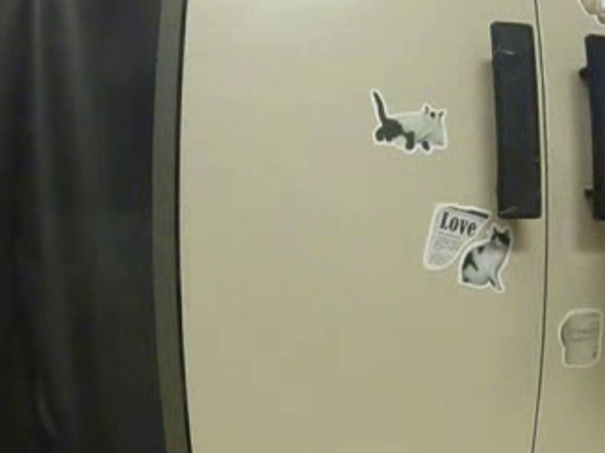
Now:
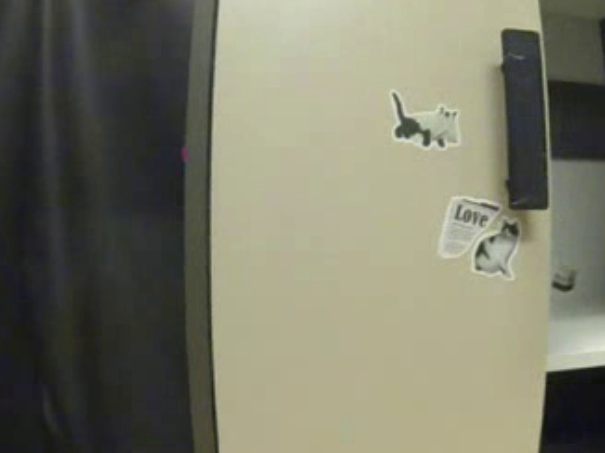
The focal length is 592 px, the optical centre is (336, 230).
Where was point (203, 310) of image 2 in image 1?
[174, 323]
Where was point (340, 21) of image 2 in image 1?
[317, 15]
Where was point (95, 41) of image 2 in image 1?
[88, 36]
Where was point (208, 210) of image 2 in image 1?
[178, 218]
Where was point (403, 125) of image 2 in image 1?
[385, 127]
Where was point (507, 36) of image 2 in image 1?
[497, 29]
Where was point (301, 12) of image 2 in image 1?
[275, 6]
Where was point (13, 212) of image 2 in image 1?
[6, 211]
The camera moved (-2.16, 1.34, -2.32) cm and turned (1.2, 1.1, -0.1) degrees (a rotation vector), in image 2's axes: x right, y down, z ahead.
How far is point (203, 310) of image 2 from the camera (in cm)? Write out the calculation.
In image 1: (174, 323)
Lens distortion: too large to triangulate
Depth by eye ~ 37.9 cm
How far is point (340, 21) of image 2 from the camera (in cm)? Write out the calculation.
In image 1: (317, 15)
Lens distortion: too large to triangulate
Depth by eye ~ 38.6 cm
